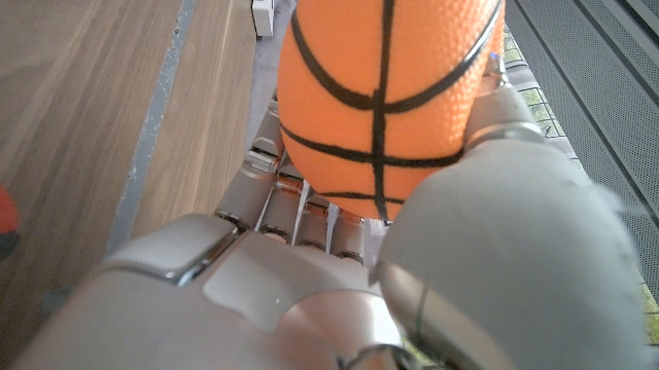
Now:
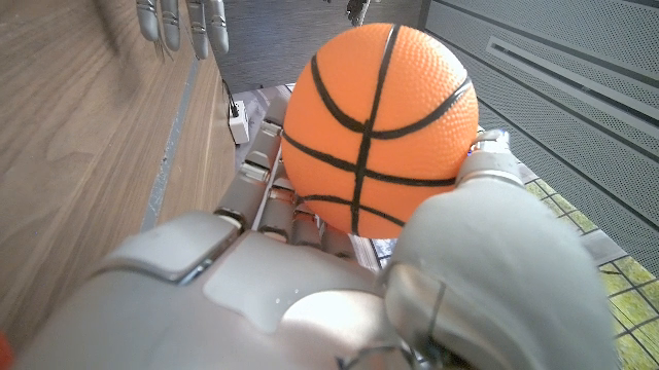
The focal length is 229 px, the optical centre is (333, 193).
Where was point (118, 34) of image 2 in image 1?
out of view
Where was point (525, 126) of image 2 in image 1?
[585, 96]
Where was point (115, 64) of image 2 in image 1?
out of view
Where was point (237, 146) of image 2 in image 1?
[258, 38]
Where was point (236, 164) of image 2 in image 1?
[255, 61]
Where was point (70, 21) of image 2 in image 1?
out of view
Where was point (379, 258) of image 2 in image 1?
hidden
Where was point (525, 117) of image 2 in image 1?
[591, 84]
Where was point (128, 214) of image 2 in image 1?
[135, 87]
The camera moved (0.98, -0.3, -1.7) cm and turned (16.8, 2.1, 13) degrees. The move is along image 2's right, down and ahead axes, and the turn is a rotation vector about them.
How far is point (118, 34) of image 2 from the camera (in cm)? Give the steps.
Match in image 1: out of view, so can't triangulate
Depth by eye ~ 25.4 cm
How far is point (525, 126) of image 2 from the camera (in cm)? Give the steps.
Match in image 1: (585, 96)
Lens distortion: small, but non-square pixels can throw off triangulation
Depth by eye ~ 124.2 cm
